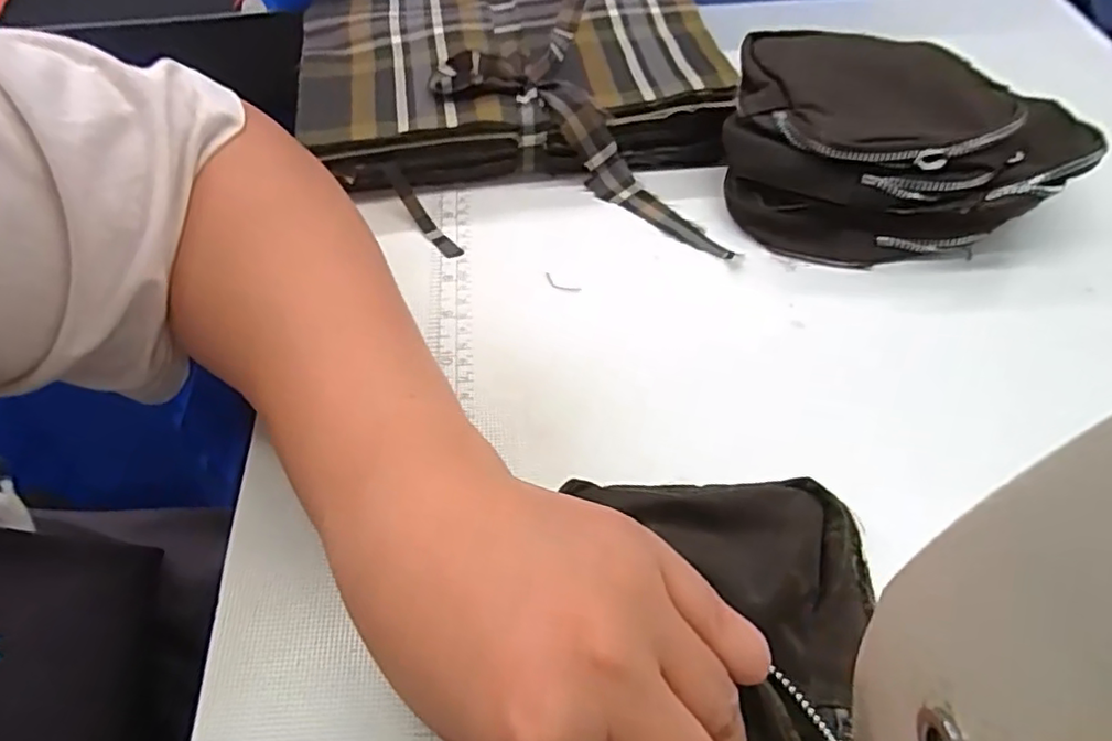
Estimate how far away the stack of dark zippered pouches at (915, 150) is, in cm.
36.8
